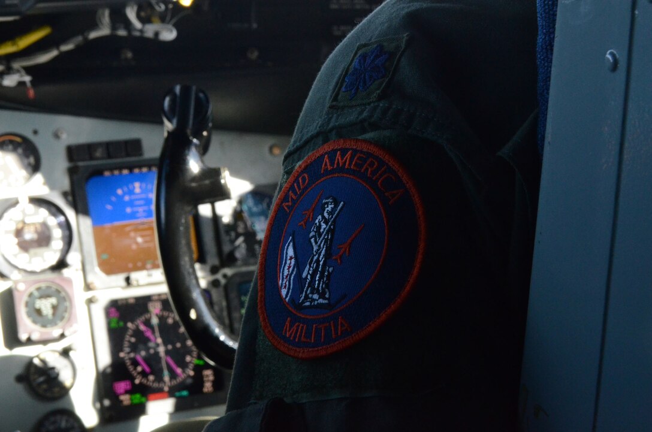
The length of the circular embroidered patch at (338, 248) is what?
Answer: 10.3 centimeters
How distant is the control yoke at (176, 214) from the blue and brown display screen at (124, 218)?
Answer: 42.4 centimeters
Need depth of the blue and brown display screen from the camera.
Answer: 123.2 centimeters
